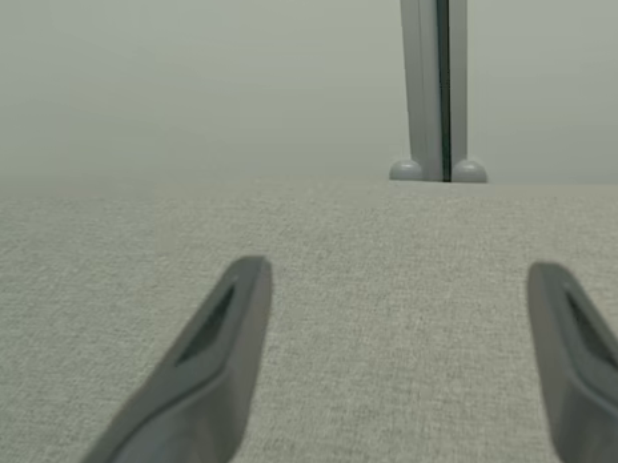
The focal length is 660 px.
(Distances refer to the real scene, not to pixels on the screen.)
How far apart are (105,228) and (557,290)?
0.372 m

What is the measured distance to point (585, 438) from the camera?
7.8 centimetres

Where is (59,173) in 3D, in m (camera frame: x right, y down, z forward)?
(-0.319, -0.075, 0.899)

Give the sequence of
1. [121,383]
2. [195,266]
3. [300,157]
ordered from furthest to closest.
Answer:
[300,157]
[195,266]
[121,383]

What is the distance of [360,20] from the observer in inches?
26.49

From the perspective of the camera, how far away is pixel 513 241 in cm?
34.9

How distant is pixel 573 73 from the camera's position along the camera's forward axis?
62.9 cm

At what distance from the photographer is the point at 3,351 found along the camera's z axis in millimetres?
322

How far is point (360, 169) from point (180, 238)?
390 mm

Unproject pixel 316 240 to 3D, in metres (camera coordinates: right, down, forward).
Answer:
(0.005, 0.005, 0.381)

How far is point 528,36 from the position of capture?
0.627 metres

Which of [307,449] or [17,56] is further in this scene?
[17,56]

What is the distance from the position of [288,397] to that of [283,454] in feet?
0.095

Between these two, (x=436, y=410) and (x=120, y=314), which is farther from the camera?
(x=120, y=314)

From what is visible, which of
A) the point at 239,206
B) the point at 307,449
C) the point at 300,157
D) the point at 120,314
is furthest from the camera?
the point at 300,157

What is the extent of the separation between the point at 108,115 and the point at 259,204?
45.6 centimetres

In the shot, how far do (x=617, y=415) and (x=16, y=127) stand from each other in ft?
3.008

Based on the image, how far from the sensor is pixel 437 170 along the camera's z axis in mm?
730

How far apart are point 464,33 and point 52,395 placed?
0.522 m

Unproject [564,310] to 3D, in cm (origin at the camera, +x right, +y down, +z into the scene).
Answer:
(3.7, 1.2, 9.2)

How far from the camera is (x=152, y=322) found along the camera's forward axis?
0.325 meters

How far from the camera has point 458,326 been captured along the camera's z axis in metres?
0.285

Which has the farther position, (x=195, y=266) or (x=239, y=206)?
(x=239, y=206)
